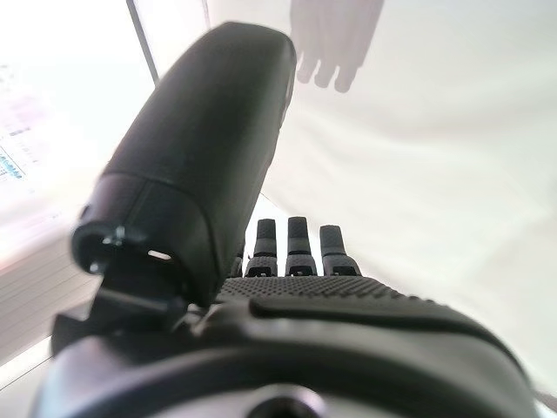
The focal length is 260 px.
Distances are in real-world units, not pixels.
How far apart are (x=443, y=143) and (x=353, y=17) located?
6.53 inches

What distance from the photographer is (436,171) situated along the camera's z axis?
28.2cm

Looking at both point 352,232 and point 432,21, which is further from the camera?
point 352,232

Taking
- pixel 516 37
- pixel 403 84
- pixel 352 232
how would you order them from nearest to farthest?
1. pixel 516 37
2. pixel 403 84
3. pixel 352 232

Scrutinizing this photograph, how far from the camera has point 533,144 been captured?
21.4 centimetres

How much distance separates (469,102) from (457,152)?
0.05m

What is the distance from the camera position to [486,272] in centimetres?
28.3

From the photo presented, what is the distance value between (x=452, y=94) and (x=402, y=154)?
0.07 metres

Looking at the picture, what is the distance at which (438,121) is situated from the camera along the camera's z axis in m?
0.26

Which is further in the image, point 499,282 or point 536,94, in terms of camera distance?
point 499,282

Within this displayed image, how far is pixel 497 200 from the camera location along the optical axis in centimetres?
24.8

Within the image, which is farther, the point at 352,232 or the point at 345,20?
the point at 352,232

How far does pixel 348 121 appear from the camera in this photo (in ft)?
1.13

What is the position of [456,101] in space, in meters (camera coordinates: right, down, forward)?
(0.183, -0.097, 0.245)

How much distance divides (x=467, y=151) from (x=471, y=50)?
86 mm

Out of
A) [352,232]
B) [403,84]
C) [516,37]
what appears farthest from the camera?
[352,232]

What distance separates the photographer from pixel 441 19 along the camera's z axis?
231 mm

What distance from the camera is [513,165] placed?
0.23 meters

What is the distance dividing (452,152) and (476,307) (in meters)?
0.19

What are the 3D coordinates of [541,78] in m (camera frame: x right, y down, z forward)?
(0.214, -0.097, 0.195)

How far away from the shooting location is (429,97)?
0.855 feet

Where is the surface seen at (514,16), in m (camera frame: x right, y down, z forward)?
(0.194, -0.144, 0.195)

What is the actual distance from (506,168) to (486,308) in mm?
168
